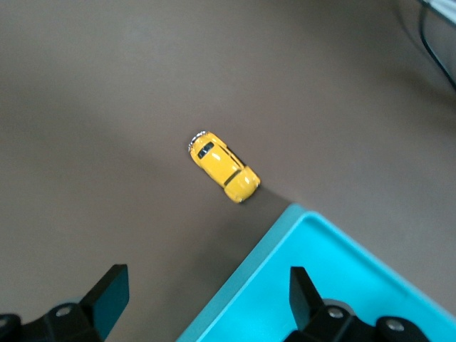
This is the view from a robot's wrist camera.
> The car: how wide?
4 cm
> So how far away from us is the car in this picture?
36 cm
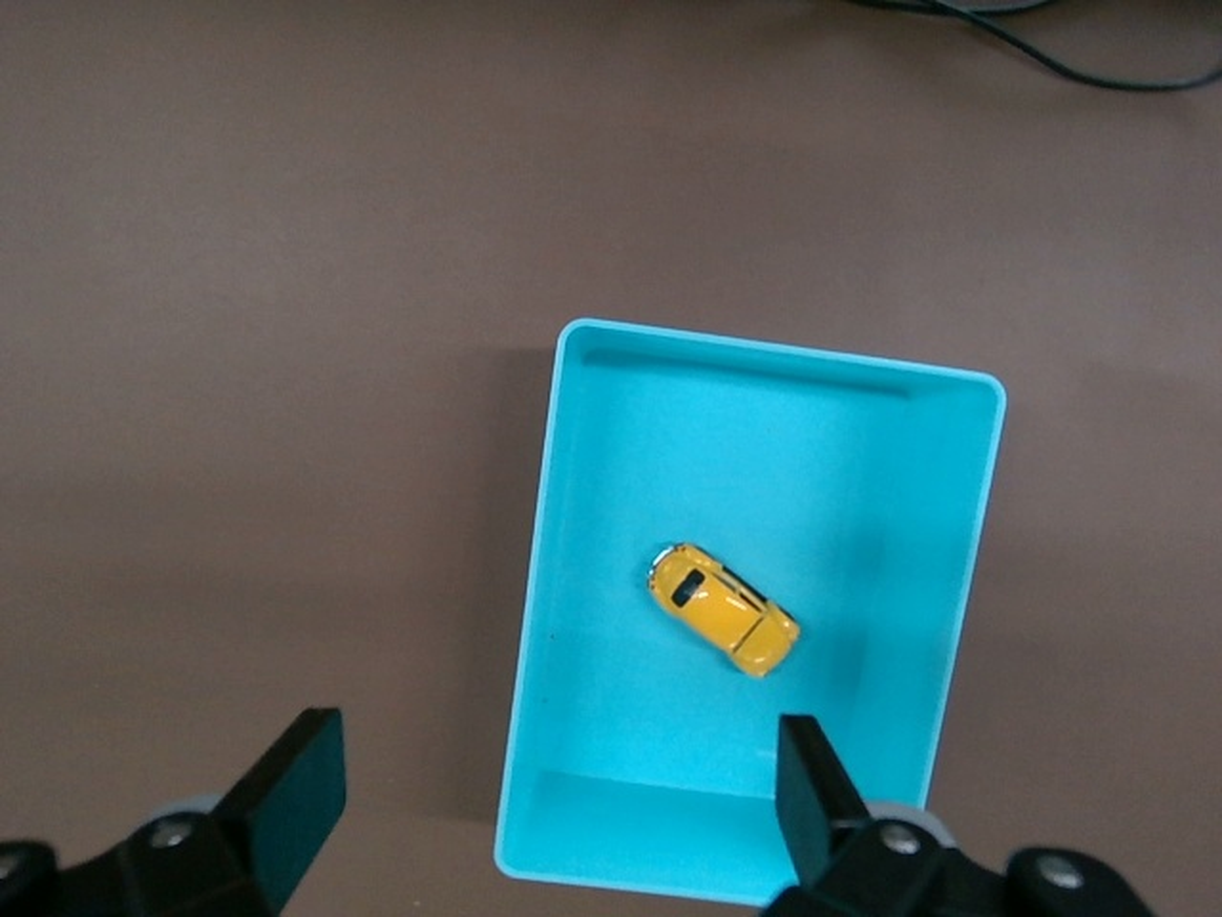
> So how far away from us is the car in this picture?
47 cm
